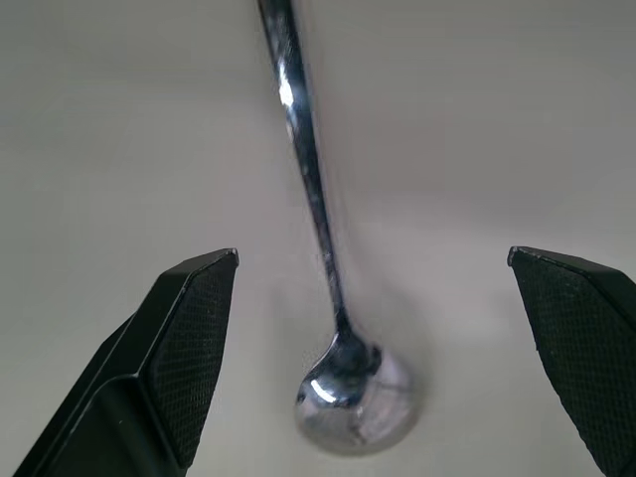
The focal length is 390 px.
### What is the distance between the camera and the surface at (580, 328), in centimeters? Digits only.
7.5

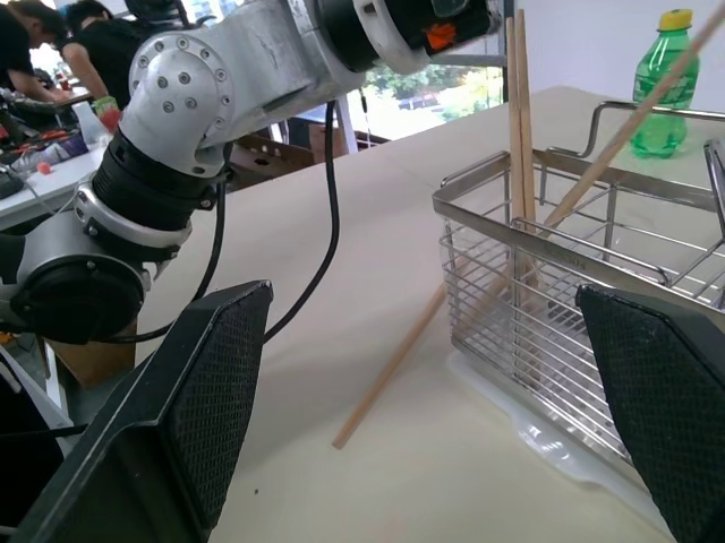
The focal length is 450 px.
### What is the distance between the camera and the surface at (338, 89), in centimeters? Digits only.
22.3

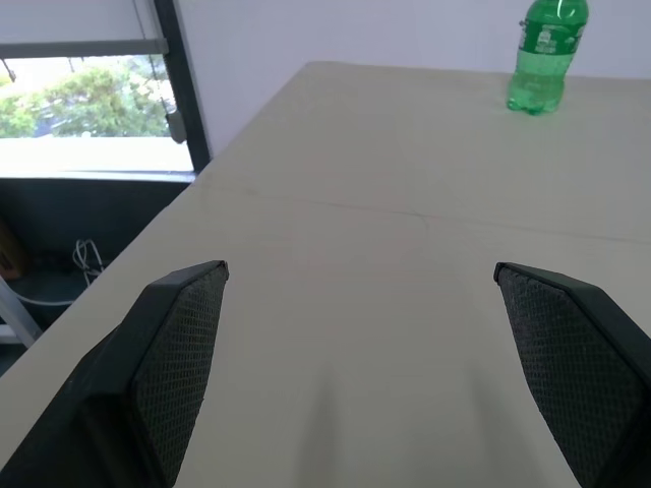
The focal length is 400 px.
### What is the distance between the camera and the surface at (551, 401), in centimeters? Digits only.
7.9

